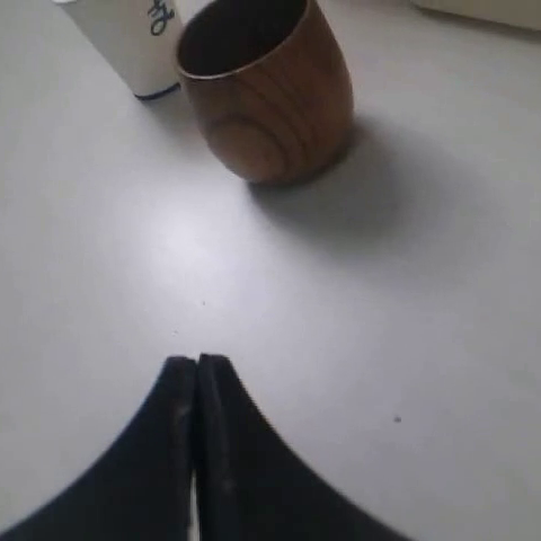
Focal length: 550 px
Aiming the tool tip at the wooden cup without moving forward requires 3 cm right and 5 cm up.
The wooden cup lies ahead of the gripper tips, along the gripper axis, by 13 cm.
